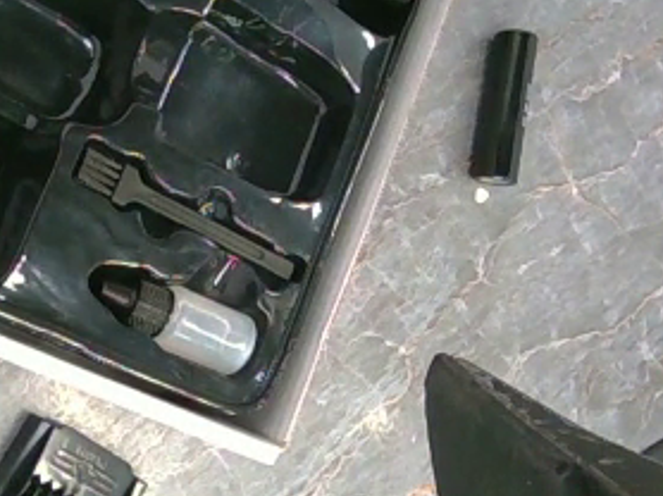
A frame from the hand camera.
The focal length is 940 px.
the small bottle at column 196, row 320 z-depth ... 0.28 metres.
the brush at column 184, row 208–the small bottle at column 196, row 320 distance ... 0.03 metres.
deeper of the small black cylinder at column 499, row 106 and the brush at column 184, row 208 ... The small black cylinder.
lens-to-surface at column 626, row 413 distance ... 0.48 metres.
measured distance the surface at column 626, row 413 to the small black cylinder at column 499, row 106 ... 0.17 metres.
the surface at column 253, row 389 depth value ... 0.30 metres.
